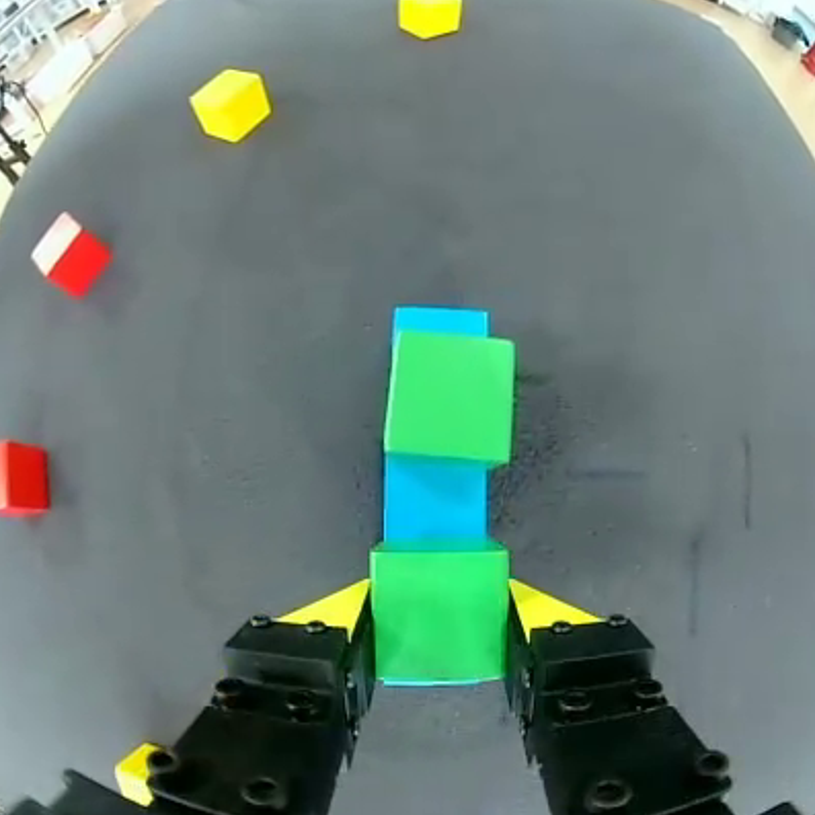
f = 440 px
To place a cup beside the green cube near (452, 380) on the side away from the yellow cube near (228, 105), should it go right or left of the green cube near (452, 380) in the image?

right

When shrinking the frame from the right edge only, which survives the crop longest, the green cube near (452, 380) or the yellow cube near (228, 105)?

the yellow cube

